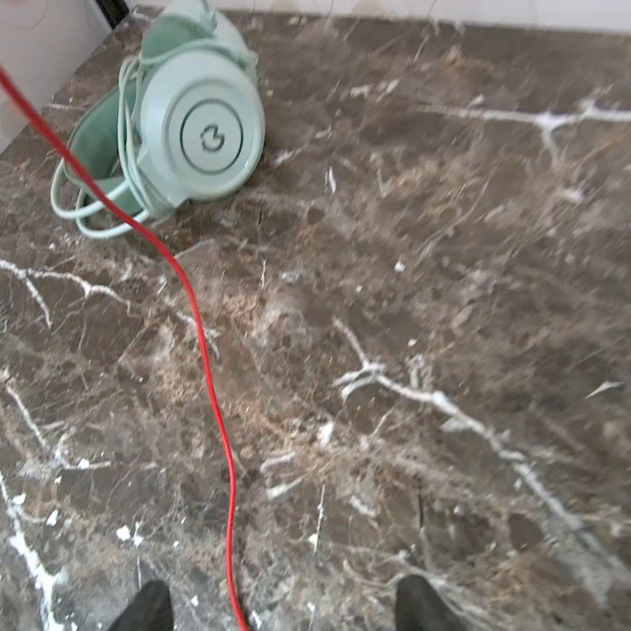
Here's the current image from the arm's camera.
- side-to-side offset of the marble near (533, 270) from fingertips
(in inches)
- 6.2 inches right to line up with the marble near (533, 270).
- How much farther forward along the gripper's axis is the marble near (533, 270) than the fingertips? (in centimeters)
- 19.3 centimeters in the pointing direction.
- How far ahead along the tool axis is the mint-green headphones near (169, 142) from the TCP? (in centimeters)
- Still 29.0 centimeters.
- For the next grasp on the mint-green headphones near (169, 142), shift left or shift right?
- Left, that's it.
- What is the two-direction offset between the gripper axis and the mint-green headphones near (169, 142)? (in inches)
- The in-plane displacement from the gripper axis to the mint-green headphones near (169, 142) amounts to 3.3 inches left and 3.4 inches up.
